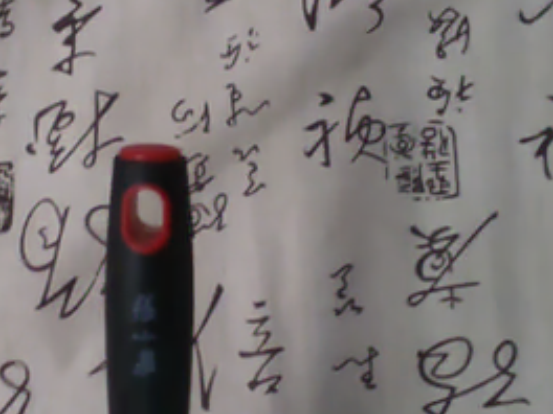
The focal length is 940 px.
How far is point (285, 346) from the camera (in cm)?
38.6
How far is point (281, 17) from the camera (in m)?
0.378
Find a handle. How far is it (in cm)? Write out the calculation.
Pixel: (149, 266)
Edge pixels: (107, 333), (191, 333)
Span in the image = 191 - 107 = 84 px
True span ≈ 2.4 cm
Distance from the camera = focal length · true span / span in the image = 940 · 2.4 / 84 = 26.9 cm
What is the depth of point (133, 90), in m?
0.382
